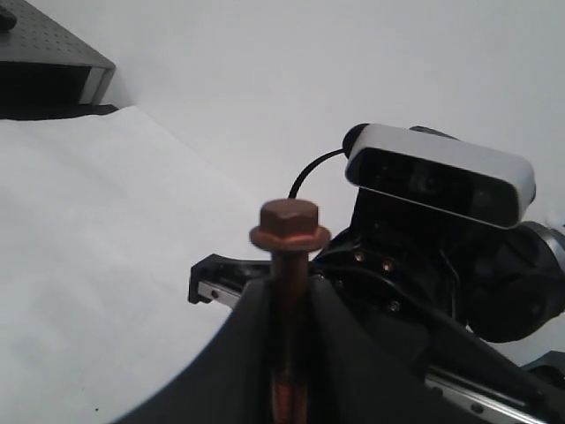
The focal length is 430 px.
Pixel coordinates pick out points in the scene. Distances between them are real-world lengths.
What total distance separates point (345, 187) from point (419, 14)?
288mm

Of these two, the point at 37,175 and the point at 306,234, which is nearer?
the point at 306,234

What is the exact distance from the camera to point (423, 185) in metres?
0.178

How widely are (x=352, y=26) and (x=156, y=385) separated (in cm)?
55.6

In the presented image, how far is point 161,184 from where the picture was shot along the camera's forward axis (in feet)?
2.110

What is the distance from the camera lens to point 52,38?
0.704m

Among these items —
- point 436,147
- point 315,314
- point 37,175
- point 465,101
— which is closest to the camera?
point 315,314

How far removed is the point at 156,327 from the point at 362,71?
0.485 m

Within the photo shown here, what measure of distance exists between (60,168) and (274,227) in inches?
19.93

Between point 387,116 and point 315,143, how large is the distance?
12.4 centimetres

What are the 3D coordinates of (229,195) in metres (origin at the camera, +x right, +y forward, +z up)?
(-0.091, 0.745, -0.004)

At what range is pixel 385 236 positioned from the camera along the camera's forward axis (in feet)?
0.654

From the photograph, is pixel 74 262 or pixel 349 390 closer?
pixel 349 390

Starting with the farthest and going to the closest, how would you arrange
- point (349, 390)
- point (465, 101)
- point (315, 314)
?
point (465, 101) → point (315, 314) → point (349, 390)

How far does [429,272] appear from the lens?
0.191 metres

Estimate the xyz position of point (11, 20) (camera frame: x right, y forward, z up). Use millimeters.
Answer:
(-379, 612, 241)

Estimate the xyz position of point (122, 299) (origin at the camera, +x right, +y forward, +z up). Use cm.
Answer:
(-15.1, 41.3, -9.9)

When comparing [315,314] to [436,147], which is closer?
[315,314]

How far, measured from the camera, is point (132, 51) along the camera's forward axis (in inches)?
30.12

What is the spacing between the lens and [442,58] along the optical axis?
0.656 m

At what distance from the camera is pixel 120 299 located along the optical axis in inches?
16.16

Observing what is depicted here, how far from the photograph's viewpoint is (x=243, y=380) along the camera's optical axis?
7.1 cm

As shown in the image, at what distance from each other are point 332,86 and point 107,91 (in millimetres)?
410
